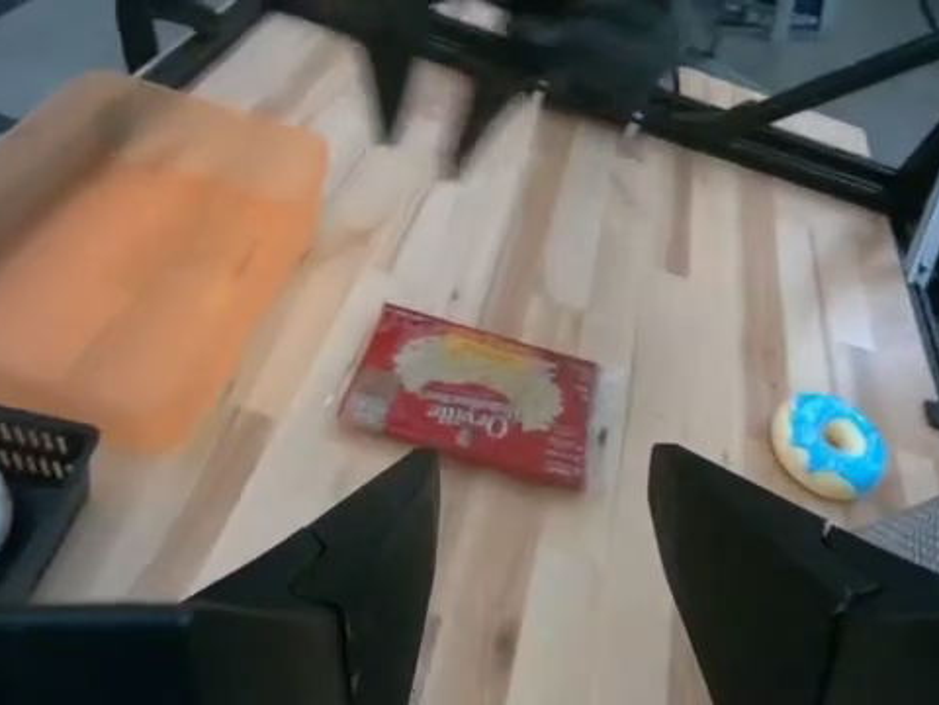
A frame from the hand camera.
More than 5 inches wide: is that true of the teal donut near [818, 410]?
nope
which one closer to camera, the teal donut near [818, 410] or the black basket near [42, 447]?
the black basket
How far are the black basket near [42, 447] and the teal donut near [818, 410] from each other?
around 492 millimeters
